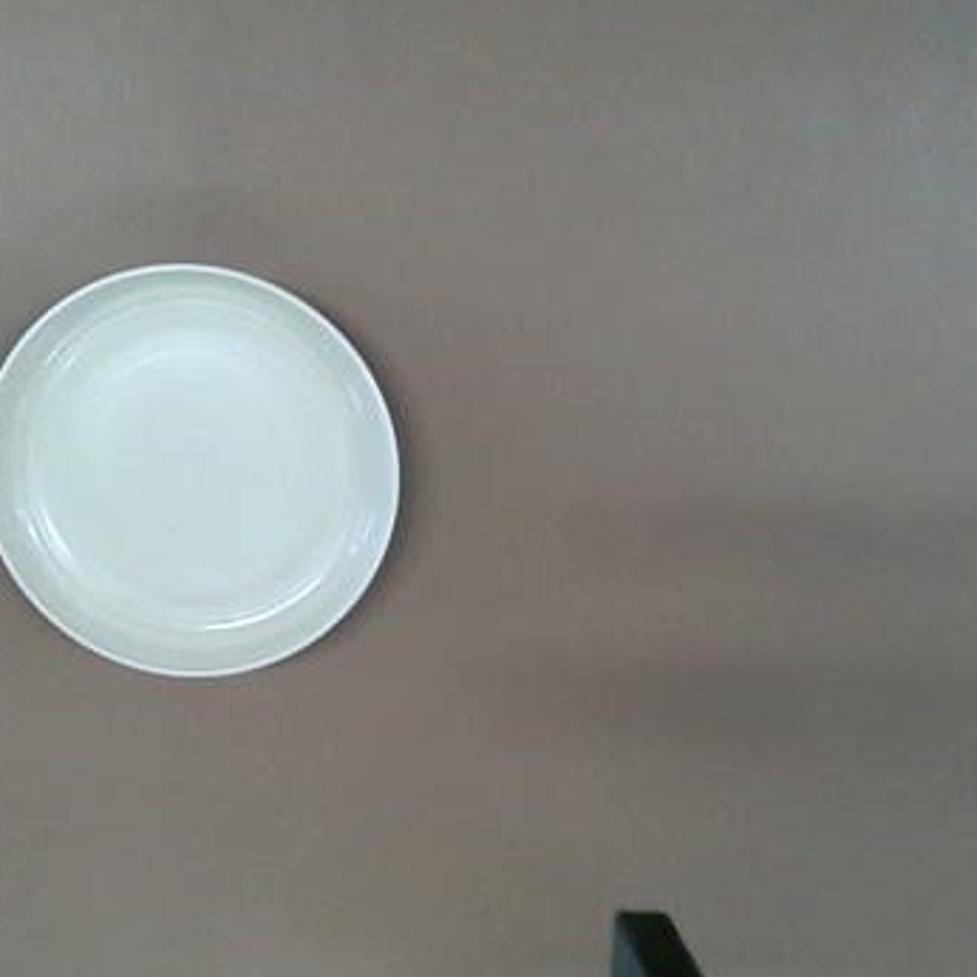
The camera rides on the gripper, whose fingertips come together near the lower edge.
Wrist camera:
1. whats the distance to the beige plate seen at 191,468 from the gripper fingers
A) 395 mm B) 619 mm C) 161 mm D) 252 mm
A) 395 mm
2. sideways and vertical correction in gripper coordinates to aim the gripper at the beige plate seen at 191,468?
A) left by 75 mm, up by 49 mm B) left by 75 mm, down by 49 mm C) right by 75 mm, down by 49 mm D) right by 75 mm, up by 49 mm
A) left by 75 mm, up by 49 mm
